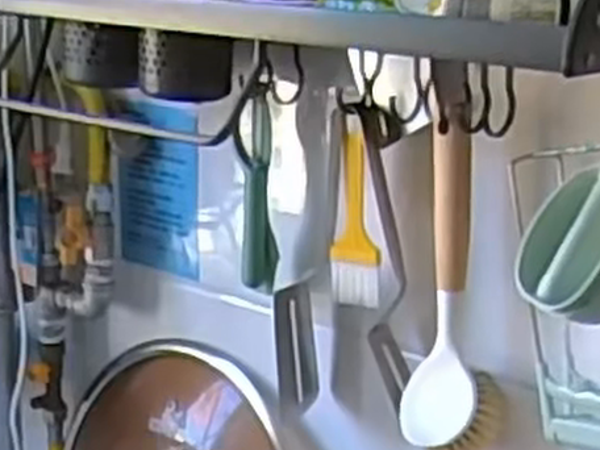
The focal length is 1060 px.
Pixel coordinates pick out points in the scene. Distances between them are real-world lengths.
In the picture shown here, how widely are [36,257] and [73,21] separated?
26.9 cm

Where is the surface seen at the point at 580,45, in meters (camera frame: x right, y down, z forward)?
(0.137, -0.086, 0.521)

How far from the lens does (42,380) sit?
1046 millimetres

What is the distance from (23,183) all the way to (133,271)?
0.129 metres

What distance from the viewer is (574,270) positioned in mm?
608

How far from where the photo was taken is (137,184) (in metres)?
0.971

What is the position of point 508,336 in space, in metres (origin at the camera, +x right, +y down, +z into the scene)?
(0.145, 0.078, 0.728)

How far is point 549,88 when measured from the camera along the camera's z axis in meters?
0.702

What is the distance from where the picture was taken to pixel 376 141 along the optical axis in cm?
74.4

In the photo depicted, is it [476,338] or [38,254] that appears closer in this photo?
[476,338]

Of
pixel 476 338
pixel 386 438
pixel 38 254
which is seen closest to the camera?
pixel 476 338

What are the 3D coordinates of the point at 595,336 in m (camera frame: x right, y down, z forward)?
(0.190, 0.071, 0.670)

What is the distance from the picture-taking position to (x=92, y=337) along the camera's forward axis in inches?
41.82

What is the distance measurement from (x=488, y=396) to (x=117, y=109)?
416mm

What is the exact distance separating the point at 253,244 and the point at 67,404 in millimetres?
371

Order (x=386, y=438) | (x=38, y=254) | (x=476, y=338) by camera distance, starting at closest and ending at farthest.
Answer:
(x=476, y=338) < (x=386, y=438) < (x=38, y=254)

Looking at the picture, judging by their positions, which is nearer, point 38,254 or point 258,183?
point 258,183

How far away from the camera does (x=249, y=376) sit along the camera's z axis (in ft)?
3.024

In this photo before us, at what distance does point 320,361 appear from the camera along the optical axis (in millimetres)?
849

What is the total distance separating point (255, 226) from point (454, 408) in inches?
8.39

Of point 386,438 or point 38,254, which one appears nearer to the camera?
point 386,438

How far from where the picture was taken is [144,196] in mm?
971

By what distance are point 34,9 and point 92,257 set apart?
23.4 cm
